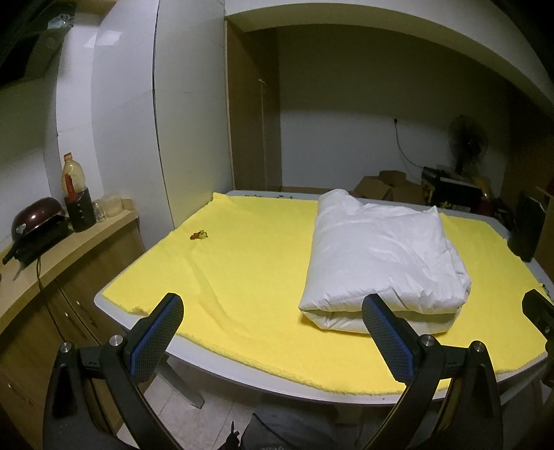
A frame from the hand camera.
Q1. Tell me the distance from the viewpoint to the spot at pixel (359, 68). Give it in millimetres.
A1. Approximately 1410 mm.

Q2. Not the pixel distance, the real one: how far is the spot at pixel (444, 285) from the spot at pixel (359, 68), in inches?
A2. Approximately 80.8 in.

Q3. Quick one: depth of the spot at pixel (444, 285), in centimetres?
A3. Approximately 24.8 cm.

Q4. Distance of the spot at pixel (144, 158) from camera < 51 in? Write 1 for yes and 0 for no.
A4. 1

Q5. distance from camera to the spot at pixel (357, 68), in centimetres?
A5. Approximately 142.2 cm.

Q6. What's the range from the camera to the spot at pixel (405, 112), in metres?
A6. Approximately 1.463 m.

